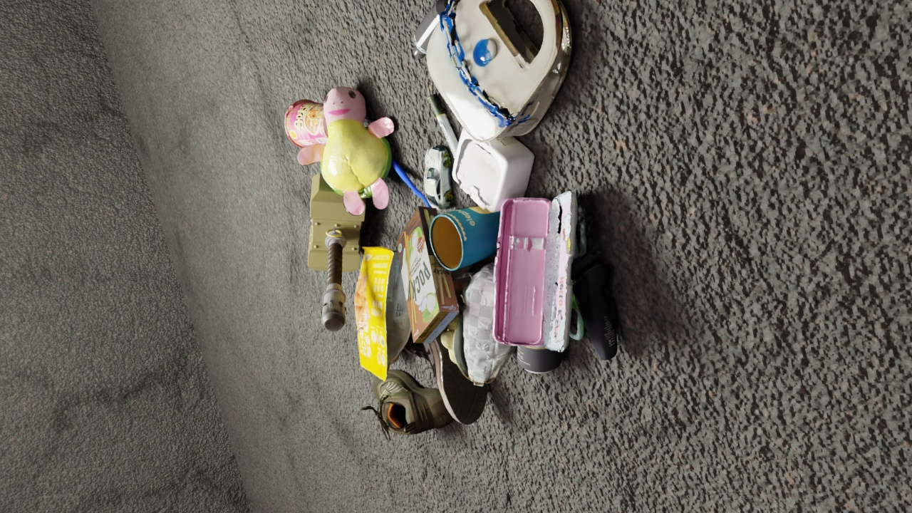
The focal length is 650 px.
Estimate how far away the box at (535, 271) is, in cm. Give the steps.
Edges: (540, 198), (527, 347)
True size ≈ 19.7 cm
Size in pixels = √((540 - 527)² + (347 - 198)²) = 150 px
Depth = focal length · true size / size in pixels = 650 · 19.7 / 150 = 85.4 cm
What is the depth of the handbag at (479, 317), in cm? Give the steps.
Edges: (471, 276), (495, 377)
True size ≈ 15.7 cm
Size in pixels = √((495 - 471)² + (377 - 276)²) = 104 px
Depth = focal length · true size / size in pixels = 650 · 15.7 / 104 = 98.1 cm
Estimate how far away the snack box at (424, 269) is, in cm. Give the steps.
Edges: (417, 208), (437, 336)
True size ≈ 20.1 cm
Size in pixels = √((437 - 417)² + (336 - 208)²) = 130 px
Depth = focal length · true size / size in pixels = 650 · 20.1 / 130 = 100.5 cm
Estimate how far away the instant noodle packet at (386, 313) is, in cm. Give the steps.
Edges: (373, 247), (385, 379)
True size ≈ 23.6 cm
Size in pixels = √((385 - 373)² + (379 - 247)²) = 133 px
Depth = focal length · true size / size in pixels = 650 · 23.6 / 133 = 115.3 cm
